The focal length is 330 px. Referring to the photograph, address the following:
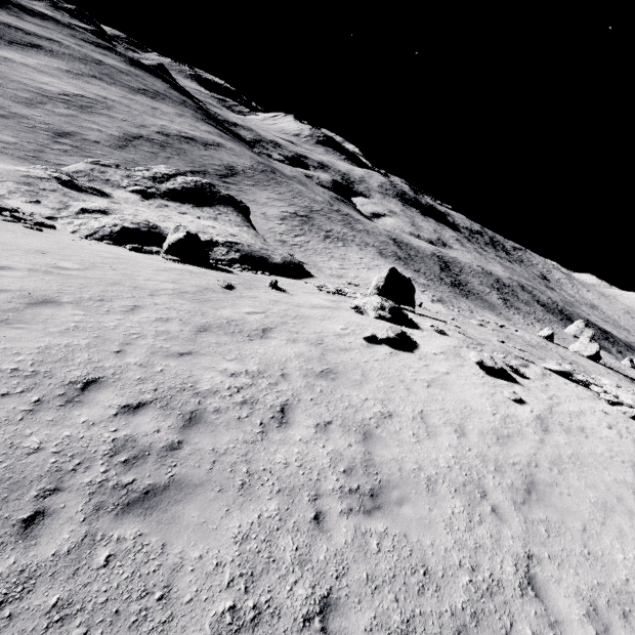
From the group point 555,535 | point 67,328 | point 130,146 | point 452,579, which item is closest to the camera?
point 452,579

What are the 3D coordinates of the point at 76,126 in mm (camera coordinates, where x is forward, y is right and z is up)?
(54496, -39940, 31617)

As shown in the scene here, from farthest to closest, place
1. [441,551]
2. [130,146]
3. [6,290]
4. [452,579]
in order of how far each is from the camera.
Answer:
1. [130,146]
2. [6,290]
3. [441,551]
4. [452,579]

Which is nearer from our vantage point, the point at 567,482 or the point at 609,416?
the point at 567,482

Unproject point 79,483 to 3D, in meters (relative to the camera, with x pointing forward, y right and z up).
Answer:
(4.87, -3.55, -2.48)

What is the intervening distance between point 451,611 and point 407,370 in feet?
23.9

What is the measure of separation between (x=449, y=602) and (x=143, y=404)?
6.47 metres

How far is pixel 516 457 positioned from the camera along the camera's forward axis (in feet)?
28.8

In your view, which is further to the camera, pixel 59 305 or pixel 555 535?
pixel 59 305

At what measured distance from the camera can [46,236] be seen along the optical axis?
634 inches

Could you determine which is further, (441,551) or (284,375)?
(284,375)

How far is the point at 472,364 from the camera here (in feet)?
44.0

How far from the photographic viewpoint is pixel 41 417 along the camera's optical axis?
5595 millimetres

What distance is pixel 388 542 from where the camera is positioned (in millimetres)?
5806

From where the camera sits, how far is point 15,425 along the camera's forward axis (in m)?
5.31

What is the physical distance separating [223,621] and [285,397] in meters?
4.65

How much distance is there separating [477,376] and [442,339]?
3.02 meters

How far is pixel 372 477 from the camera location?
6.99m

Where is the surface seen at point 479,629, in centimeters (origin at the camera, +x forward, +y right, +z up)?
(506, 252, -485)

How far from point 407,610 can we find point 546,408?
9259 millimetres

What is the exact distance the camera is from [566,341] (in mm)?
73895

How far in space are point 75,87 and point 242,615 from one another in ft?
356

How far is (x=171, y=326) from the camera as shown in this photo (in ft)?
32.3
